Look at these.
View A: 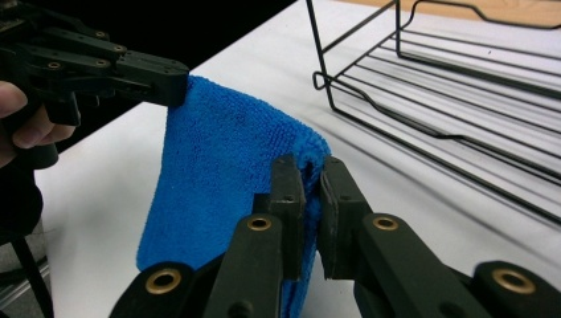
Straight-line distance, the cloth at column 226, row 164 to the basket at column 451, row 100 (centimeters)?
about 22.0 cm

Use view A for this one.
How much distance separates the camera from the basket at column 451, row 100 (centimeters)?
about 25.9 cm

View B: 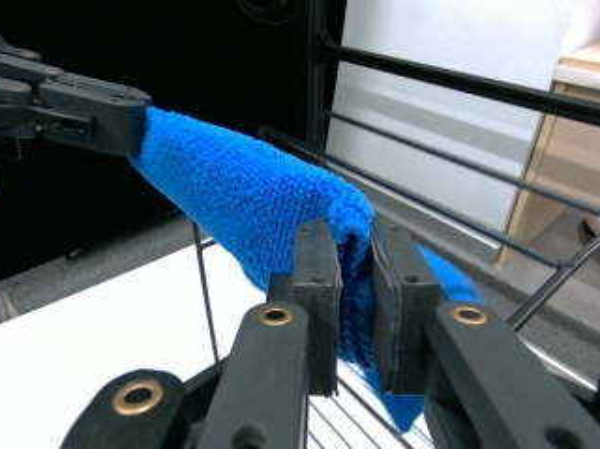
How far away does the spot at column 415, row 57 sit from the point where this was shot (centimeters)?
about 138.5 cm

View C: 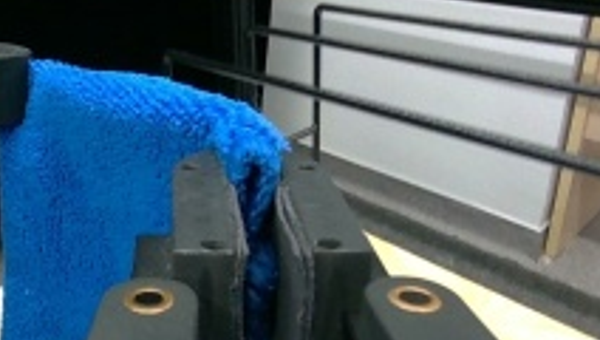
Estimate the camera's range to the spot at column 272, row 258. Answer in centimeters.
about 9.5 cm

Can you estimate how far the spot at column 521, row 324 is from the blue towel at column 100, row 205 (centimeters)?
about 44.7 cm

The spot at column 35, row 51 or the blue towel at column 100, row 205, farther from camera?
the spot at column 35, row 51

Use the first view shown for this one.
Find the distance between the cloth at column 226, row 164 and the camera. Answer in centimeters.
about 15.2 cm

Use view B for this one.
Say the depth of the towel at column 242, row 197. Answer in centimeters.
about 13.3 cm

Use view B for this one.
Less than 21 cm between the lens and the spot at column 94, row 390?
no

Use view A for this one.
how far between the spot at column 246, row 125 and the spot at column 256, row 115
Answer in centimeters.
about 0.8 cm

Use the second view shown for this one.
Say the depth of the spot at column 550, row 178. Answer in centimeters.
about 125.3 cm

